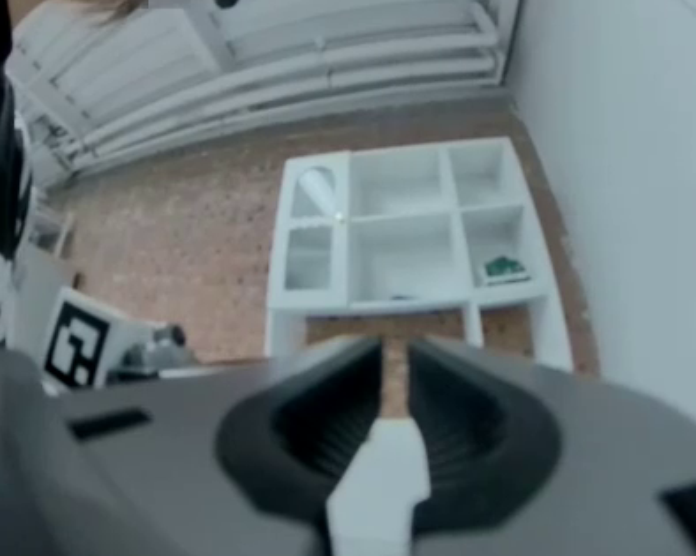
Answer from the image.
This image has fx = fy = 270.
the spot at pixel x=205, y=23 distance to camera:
1.10 m
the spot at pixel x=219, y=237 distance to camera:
1.52 m
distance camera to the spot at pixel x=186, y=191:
1.71 m
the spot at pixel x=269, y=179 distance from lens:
1.54 m
